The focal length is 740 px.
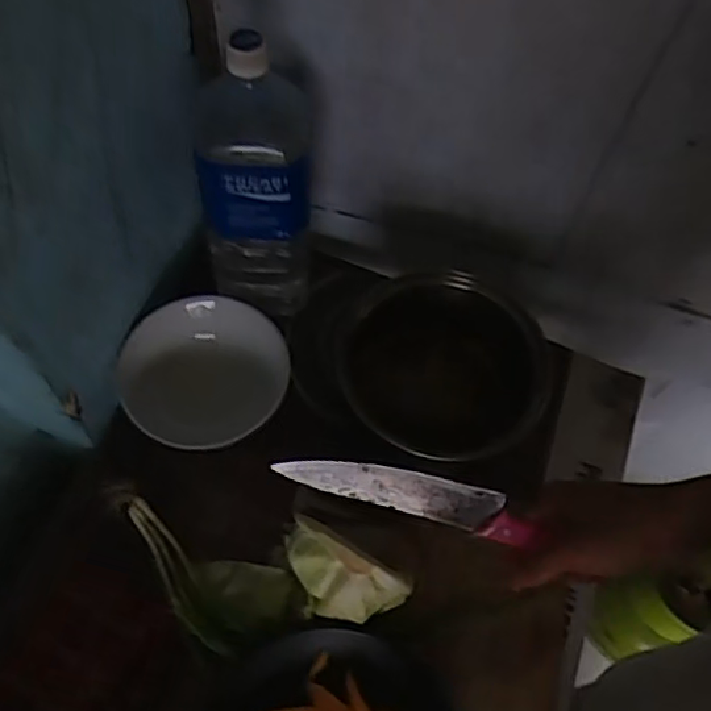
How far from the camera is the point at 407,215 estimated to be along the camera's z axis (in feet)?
2.58

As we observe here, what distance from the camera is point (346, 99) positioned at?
0.67 meters

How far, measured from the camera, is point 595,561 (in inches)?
18.21

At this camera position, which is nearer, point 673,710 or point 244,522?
point 673,710

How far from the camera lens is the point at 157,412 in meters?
0.67

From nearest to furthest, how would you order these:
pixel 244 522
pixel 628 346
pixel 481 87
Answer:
pixel 481 87 → pixel 244 522 → pixel 628 346

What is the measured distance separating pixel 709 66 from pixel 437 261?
356 millimetres

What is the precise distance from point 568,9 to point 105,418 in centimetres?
52.2

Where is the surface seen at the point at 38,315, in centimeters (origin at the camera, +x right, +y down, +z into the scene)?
(-23.5, -3.0, 55.2)

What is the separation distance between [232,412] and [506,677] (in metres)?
0.33

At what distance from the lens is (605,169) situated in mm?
648

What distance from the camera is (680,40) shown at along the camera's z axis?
0.52m

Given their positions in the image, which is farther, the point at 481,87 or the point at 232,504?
the point at 232,504

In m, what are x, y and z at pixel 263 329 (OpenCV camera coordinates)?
(-0.089, -0.025, 0.725)

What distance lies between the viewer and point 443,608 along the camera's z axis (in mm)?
638

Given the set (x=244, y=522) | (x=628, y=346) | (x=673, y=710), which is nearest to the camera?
(x=673, y=710)

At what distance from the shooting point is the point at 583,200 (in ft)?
2.26

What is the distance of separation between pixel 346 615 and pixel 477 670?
12.1 cm

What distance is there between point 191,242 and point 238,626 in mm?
393

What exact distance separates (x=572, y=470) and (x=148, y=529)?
15.87 inches

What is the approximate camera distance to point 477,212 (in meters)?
0.75

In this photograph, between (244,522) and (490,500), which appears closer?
(490,500)

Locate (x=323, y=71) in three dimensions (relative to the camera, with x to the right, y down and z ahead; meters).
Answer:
(-0.028, -0.248, 0.650)
